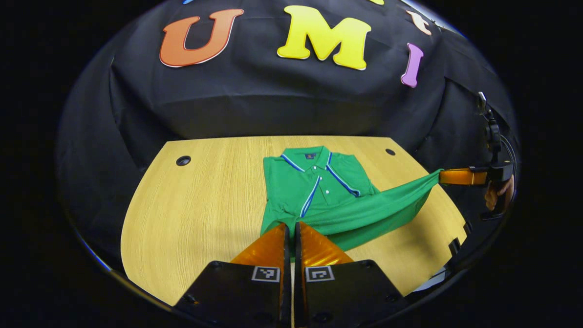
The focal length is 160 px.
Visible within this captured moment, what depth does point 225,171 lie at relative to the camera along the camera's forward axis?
1.375 ft

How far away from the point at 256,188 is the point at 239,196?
50 millimetres

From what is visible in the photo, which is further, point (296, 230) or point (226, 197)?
point (226, 197)

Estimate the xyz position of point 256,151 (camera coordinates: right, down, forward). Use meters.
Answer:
(-0.117, -0.047, 0.515)

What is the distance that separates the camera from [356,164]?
493mm

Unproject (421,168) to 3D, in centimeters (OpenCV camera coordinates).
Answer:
(56.5, 2.5, 51.1)

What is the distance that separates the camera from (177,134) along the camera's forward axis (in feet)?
1.625

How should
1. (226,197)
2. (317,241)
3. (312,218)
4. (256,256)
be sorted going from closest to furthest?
(256,256) < (317,241) < (312,218) < (226,197)

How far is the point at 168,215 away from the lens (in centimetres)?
26.4

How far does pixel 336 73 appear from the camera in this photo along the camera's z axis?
46.9cm

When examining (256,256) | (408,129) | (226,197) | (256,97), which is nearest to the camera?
(256,256)

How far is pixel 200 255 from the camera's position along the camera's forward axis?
21.2 cm

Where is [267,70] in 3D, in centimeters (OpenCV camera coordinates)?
(-8.0, -34.9, 42.4)

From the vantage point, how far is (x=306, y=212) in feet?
1.073

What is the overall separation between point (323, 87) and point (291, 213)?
19.24 inches

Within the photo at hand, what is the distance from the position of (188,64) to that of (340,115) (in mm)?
623

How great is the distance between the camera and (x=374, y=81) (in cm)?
48.6

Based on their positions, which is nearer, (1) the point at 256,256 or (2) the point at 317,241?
(1) the point at 256,256

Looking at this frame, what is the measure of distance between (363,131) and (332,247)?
2.290 ft

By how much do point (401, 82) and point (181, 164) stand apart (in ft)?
3.161

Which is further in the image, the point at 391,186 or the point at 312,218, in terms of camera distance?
the point at 391,186

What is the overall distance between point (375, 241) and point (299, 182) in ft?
0.847

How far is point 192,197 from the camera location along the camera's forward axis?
1.058 feet
